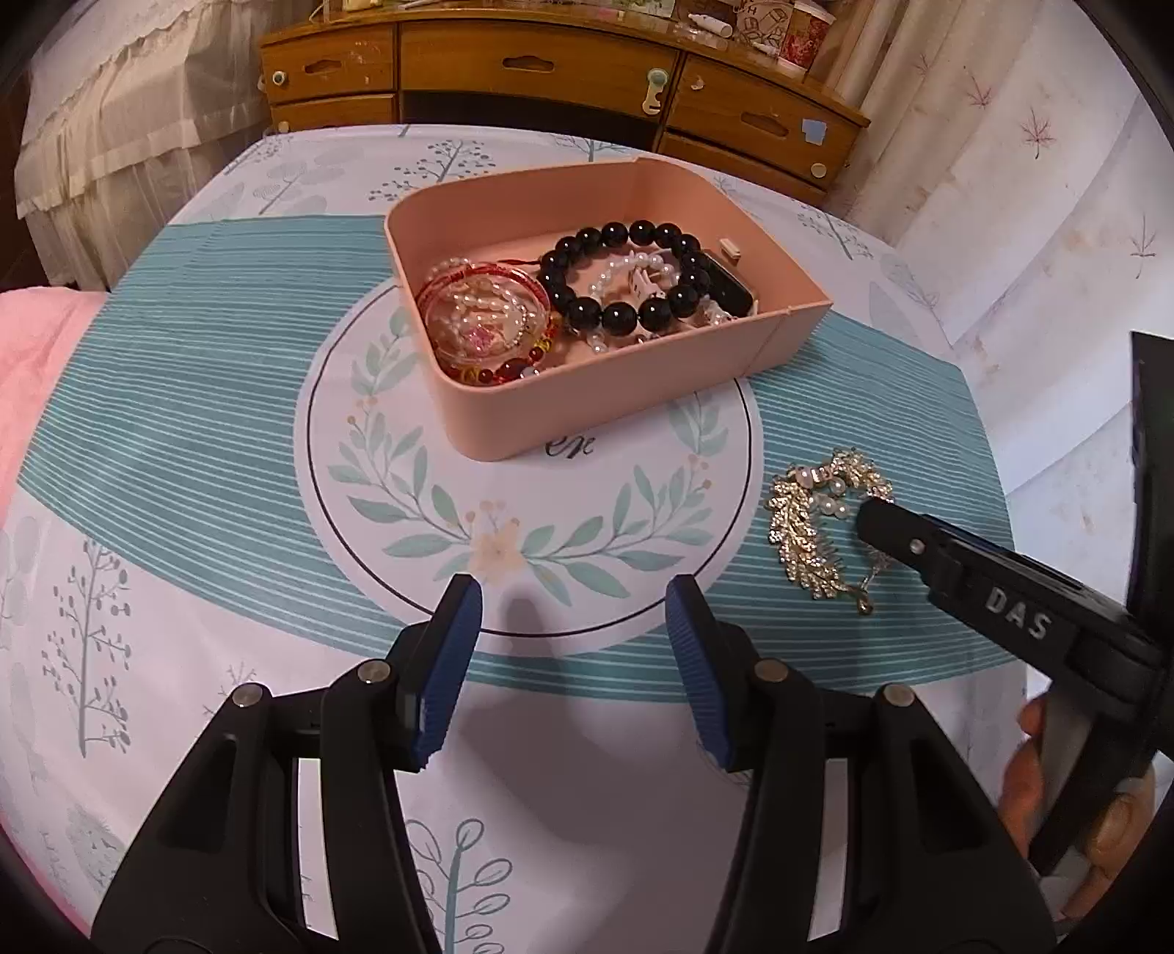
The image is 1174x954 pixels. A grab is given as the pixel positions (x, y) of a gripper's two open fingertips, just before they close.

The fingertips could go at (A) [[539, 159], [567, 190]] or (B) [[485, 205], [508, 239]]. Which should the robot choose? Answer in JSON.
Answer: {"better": "B", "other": "misses"}

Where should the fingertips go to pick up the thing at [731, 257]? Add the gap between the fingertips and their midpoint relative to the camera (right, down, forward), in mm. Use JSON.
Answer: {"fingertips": [[379, 319], [429, 305]], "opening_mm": 22, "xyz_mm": [-72, -63, 175]}

